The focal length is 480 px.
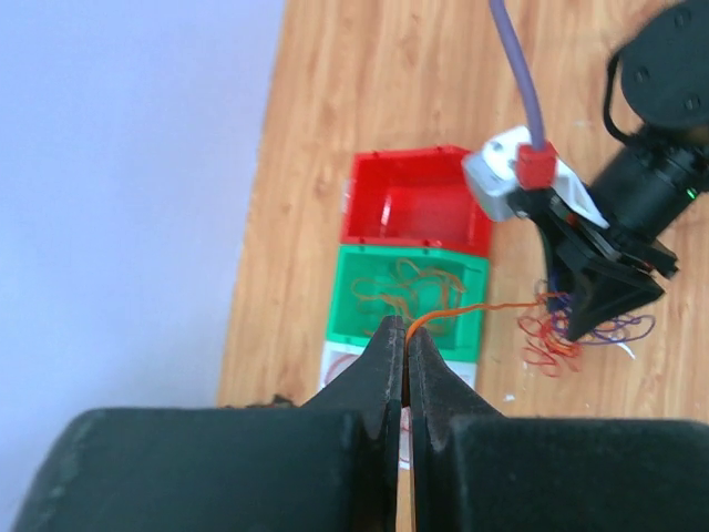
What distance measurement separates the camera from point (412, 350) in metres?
0.113

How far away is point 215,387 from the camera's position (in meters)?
0.804

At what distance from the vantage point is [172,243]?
72.7 cm

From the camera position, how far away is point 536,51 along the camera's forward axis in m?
0.585

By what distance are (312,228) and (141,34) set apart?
13.48 inches

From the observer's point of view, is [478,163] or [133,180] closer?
[478,163]

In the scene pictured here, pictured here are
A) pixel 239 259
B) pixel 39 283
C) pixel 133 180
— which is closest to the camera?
pixel 39 283

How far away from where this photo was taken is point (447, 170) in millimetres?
591

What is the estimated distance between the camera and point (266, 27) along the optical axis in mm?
841

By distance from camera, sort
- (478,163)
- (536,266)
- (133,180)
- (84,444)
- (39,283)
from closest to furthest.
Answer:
1. (84,444)
2. (478,163)
3. (536,266)
4. (39,283)
5. (133,180)

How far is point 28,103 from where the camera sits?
0.574 meters

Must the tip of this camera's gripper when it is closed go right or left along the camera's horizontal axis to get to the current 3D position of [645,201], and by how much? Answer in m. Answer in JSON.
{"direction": "right", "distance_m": 0.159}

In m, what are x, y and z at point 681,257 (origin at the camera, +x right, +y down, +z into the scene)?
(0.337, -0.009, 0.456)

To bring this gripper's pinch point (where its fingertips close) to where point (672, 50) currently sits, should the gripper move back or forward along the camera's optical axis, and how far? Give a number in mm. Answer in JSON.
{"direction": "forward", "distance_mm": 56}

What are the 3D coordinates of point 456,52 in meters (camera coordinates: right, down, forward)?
(0.143, -0.296, 0.652)

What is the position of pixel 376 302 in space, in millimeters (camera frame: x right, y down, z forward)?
(30, 48, 638)

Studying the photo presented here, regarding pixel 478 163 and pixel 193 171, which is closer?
pixel 478 163

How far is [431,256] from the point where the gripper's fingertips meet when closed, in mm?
392

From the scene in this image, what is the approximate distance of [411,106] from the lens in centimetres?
68.1

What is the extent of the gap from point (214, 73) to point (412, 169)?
368mm

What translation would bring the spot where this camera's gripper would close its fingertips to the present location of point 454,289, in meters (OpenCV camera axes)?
(0.110, 0.010, 0.442)

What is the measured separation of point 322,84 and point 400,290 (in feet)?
1.238

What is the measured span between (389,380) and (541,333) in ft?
1.575

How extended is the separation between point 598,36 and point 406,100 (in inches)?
10.38

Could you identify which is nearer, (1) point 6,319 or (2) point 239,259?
(1) point 6,319

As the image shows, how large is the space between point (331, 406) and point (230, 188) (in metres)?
0.763

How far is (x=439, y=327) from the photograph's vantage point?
0.594m
